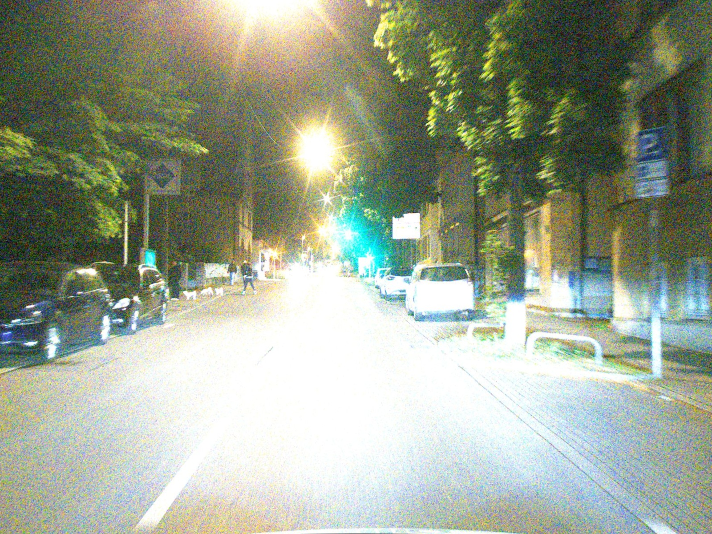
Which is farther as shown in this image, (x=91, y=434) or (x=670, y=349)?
(x=670, y=349)

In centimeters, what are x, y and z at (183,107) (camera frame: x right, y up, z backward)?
(-494, 436, -2055)

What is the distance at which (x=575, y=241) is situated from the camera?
20.9 metres

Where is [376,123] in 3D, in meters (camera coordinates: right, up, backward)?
(1.13, 7.67, -40.41)

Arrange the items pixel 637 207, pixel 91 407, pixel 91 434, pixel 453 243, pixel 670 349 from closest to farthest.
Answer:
pixel 91 434 < pixel 91 407 < pixel 670 349 < pixel 637 207 < pixel 453 243

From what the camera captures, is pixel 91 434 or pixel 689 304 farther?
pixel 689 304

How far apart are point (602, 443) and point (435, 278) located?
14458 millimetres

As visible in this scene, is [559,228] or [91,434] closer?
[91,434]

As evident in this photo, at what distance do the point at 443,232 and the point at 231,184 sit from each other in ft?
84.1

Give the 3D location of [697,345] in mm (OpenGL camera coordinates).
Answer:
(5851, -1280, -12288)

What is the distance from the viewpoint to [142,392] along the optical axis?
341 inches

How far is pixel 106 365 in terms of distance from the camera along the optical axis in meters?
10.9

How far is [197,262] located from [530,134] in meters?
37.1

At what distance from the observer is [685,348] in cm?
1249

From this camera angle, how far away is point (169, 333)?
16389mm

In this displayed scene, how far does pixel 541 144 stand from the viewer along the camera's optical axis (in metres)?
11.6

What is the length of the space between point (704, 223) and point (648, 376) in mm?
4152

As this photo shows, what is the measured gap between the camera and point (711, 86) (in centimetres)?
1192

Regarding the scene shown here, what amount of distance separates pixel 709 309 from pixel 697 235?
48.7 inches

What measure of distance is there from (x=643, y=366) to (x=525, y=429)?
4352mm

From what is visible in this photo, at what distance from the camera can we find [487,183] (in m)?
13.1

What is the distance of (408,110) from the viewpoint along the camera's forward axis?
133 ft

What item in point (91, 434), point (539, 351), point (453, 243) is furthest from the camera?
point (453, 243)
